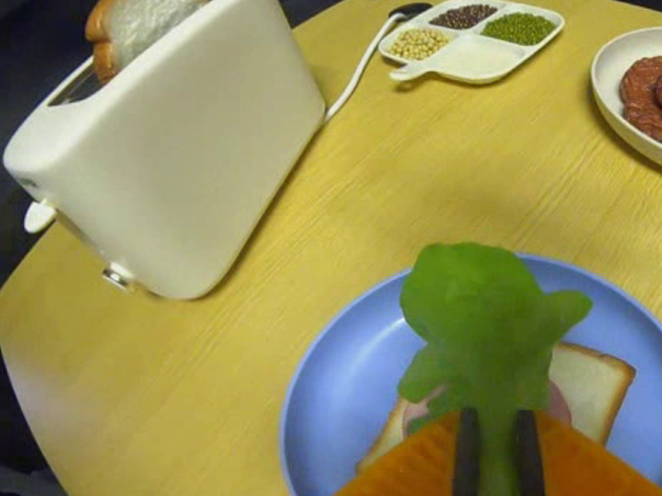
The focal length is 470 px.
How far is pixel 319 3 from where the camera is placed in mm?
848

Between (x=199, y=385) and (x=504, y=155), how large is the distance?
11.18 inches

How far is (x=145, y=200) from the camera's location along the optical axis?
0.869ft

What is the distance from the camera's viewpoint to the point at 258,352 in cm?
29.8

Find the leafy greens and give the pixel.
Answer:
(485, 330)

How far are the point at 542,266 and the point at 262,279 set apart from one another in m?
0.194

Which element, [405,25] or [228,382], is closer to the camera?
[228,382]

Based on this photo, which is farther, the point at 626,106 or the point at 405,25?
the point at 405,25

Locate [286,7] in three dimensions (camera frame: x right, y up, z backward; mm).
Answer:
(-138, 558, -867)

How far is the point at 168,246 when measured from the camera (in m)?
0.291

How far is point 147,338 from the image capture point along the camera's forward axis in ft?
1.135

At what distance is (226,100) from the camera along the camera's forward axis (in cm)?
29.3

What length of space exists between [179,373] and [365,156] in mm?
234

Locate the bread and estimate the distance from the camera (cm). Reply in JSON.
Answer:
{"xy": [592, 385], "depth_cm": 18.1}

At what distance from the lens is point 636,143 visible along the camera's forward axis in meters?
0.254

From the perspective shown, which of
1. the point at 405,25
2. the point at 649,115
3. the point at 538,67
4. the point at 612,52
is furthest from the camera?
the point at 405,25

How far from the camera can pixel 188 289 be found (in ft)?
1.047

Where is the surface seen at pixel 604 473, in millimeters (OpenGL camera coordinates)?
(61, -66, -88)

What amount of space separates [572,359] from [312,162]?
10.68 inches
